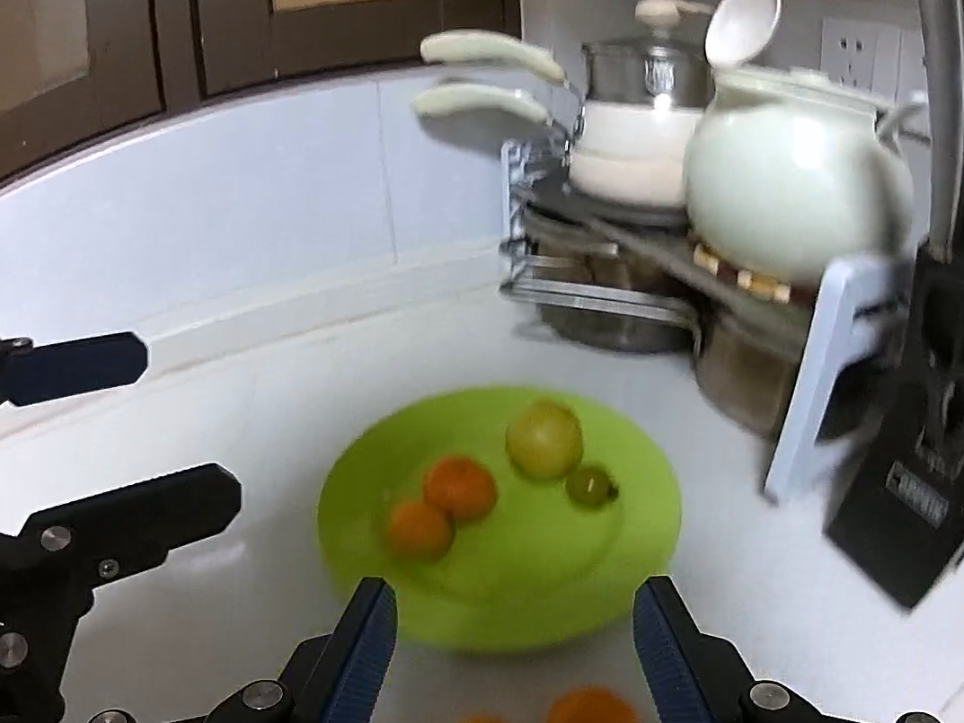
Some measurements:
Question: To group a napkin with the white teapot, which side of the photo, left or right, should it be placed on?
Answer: right

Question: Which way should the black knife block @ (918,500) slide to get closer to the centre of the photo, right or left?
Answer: left

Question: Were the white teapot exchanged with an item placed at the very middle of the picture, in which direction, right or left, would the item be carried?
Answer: right

